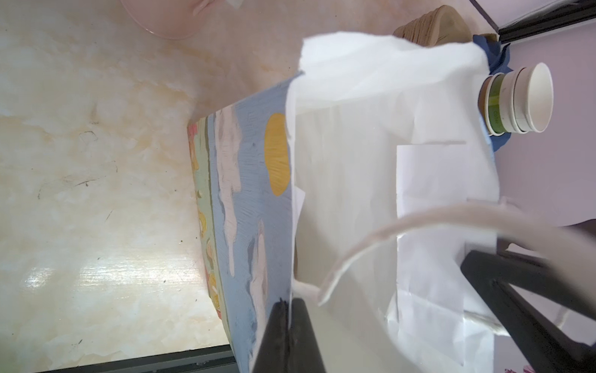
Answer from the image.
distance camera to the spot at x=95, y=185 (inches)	10
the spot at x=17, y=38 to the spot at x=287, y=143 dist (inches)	12
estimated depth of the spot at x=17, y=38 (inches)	8
